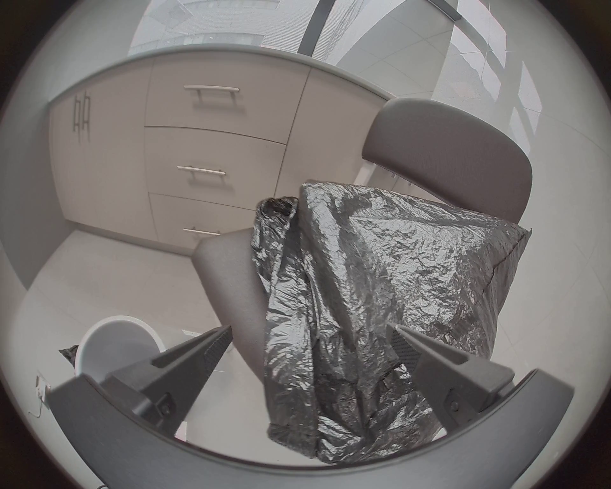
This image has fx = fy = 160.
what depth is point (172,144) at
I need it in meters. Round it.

0.35 m

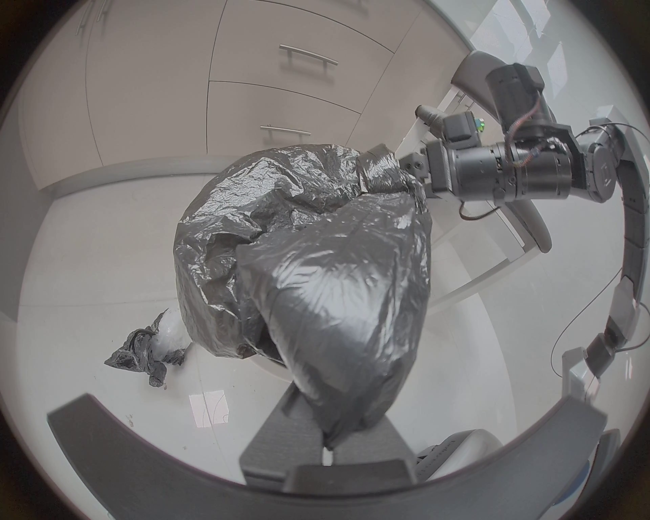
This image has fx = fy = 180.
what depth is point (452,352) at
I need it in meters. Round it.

0.53 m

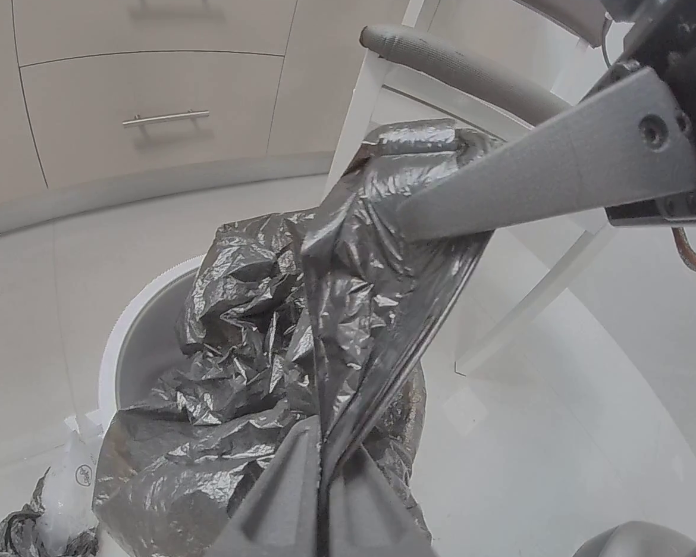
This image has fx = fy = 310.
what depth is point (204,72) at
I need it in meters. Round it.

0.43 m

